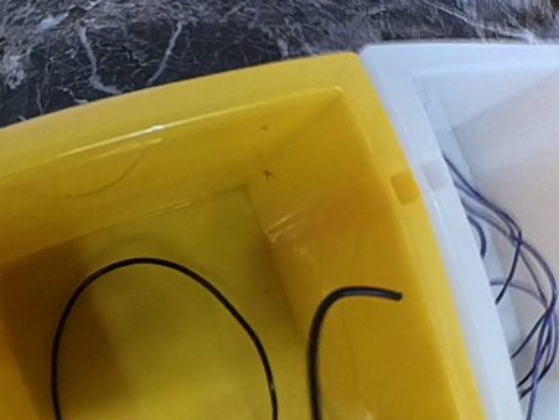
The spot at pixel (414, 363) sits 10 cm from the camera.
The extra depth of the spot at pixel (115, 208) over the spot at pixel (426, 245) is 3 cm.
The actual distance between the spot at pixel (426, 245) and the spot at pixel (543, 250) is close to 12 cm.
Of the spot at pixel (42, 309) and the spot at pixel (181, 233), the more remote from the camera is the spot at pixel (181, 233).
